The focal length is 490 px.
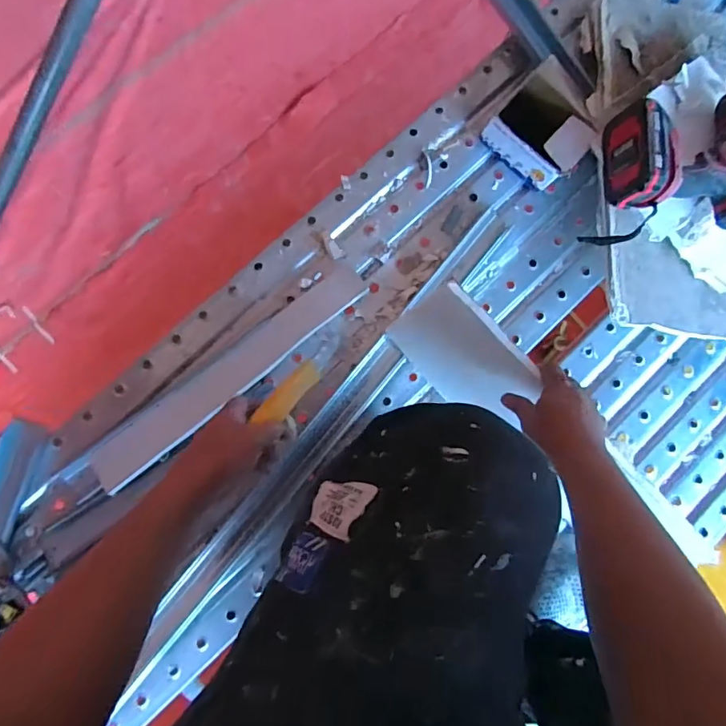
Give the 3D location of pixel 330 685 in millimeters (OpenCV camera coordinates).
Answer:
(-18, 189, 296)

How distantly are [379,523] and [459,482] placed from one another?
55 mm

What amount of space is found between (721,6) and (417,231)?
657 millimetres

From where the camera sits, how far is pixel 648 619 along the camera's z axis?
331 millimetres

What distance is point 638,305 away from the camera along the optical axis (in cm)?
68.4

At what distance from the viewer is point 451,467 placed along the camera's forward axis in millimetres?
296

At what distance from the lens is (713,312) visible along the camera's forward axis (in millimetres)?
695

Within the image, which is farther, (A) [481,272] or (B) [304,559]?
(A) [481,272]

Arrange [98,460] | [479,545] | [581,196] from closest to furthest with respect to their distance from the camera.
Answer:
[479,545]
[98,460]
[581,196]

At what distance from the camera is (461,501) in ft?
0.935

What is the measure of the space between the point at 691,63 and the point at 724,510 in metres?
0.676

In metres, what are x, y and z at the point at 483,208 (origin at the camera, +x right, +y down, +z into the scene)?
(0.184, -0.234, 0.726)

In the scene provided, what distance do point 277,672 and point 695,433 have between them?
0.720m

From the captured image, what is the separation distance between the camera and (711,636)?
0.993 feet

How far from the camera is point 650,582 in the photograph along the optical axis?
346mm

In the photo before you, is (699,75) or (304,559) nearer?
(304,559)

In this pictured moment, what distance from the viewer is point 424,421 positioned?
34.0cm

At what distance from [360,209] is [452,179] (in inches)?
5.79

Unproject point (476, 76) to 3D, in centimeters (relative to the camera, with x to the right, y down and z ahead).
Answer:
(17.7, -44.5, 73.9)

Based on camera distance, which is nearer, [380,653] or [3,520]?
[380,653]

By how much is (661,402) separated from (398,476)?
615 mm

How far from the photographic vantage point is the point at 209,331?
70.8 centimetres

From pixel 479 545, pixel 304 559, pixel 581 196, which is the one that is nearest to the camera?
pixel 479 545
